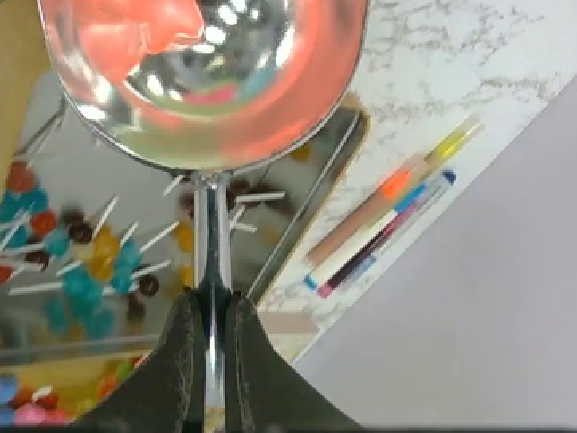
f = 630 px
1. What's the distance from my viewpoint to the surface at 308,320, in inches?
Roughly 21.7 inches.
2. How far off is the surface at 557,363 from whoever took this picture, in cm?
Approximately 47.7 centimeters.
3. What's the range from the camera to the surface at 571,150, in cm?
The surface at 571,150 sits about 51.3 centimeters away.
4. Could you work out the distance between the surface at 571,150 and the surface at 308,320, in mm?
Approximately 252 millimeters.
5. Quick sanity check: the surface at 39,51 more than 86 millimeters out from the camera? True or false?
true
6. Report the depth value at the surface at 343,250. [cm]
Roughly 50.1 centimeters from the viewpoint.
